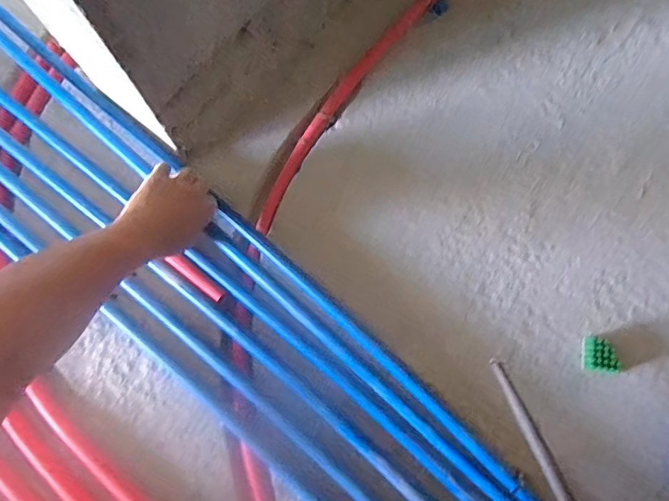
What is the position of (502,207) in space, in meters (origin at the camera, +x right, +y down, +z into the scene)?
(0.241, -0.061, 0.661)

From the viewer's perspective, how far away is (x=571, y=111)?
70.6 centimetres

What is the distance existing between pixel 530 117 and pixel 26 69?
2.559 feet

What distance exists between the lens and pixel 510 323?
61.1cm

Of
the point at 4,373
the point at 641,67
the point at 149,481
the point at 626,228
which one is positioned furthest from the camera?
the point at 641,67

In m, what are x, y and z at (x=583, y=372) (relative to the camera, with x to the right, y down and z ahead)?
(0.315, 0.154, 0.580)

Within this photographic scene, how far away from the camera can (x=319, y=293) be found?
0.62 metres

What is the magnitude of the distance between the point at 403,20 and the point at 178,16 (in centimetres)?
38.5

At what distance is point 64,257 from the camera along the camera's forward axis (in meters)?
0.43

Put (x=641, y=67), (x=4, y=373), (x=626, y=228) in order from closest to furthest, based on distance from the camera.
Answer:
(x=4, y=373), (x=626, y=228), (x=641, y=67)

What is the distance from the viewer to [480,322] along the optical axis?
61.4 cm

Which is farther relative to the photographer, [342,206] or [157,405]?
[342,206]

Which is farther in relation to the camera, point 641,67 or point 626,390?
point 641,67

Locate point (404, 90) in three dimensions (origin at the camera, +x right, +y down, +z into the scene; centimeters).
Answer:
(11.0, -25.1, 73.3)

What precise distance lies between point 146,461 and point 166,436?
34mm

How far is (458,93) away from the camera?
2.367ft

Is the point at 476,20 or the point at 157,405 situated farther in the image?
the point at 476,20

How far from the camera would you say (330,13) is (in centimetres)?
75.8

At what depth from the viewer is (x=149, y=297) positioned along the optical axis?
2.097 feet

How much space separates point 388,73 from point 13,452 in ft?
2.34

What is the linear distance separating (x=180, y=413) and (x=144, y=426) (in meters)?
0.04

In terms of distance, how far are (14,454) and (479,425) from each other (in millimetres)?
549

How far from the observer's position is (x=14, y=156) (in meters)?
0.73
